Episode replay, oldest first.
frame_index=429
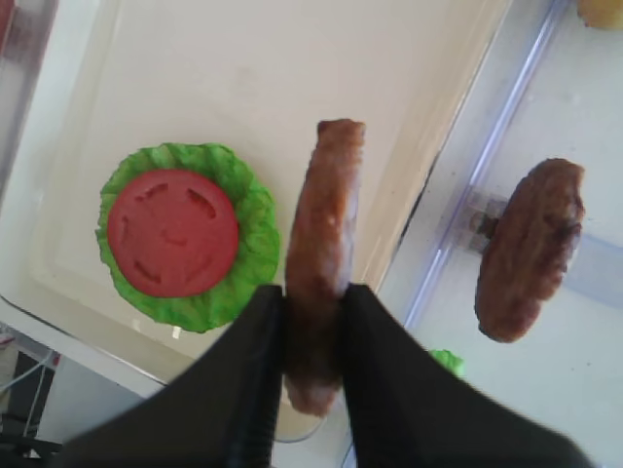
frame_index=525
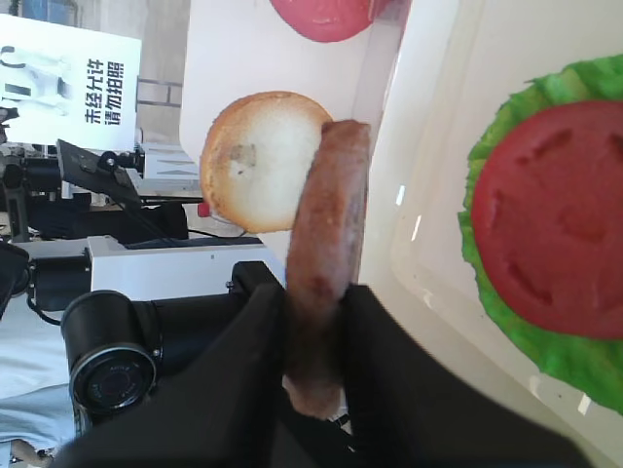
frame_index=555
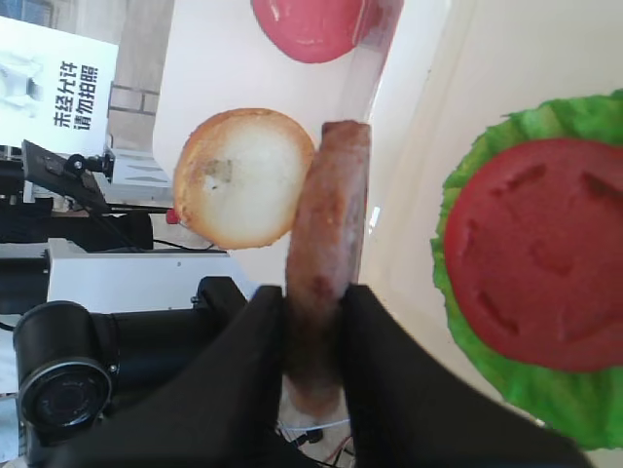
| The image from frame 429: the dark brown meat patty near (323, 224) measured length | 2.9 inches |
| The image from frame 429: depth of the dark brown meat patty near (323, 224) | 4.3 inches |
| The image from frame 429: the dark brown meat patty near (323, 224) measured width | 0.6 inches |
